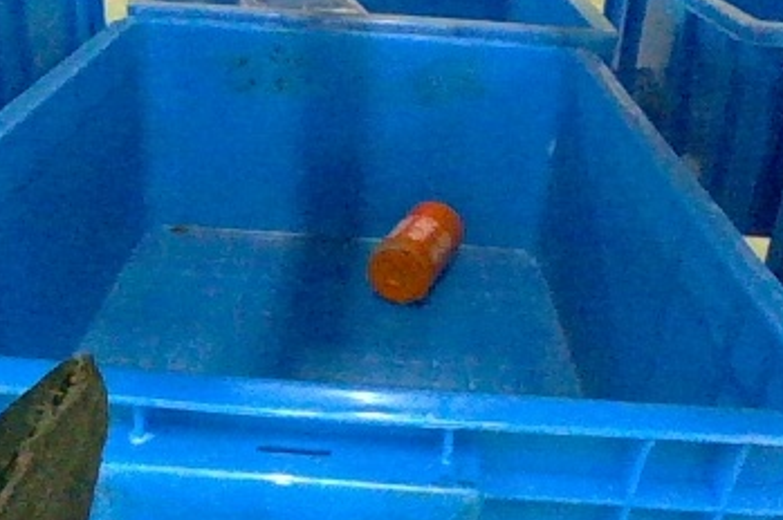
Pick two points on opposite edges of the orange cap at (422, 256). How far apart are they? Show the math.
Real size ≈ 4.4 cm
Opposite edges: (389, 234), (443, 270)
Size in pixels = √((443 − 389)² + (270 − 234)²) = 65 px
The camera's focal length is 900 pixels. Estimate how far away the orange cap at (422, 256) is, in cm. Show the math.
Depth = focal length × real size / size in pixels = 900 × 4.4 / 65 = 60.9 cm
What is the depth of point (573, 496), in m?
0.242
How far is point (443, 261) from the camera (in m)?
0.618
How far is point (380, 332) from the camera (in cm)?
57.6
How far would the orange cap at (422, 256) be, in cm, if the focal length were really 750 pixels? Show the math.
Depth = focal length × real size / size in pixels = 750 × 4.4 / 65 = 50.8 cm
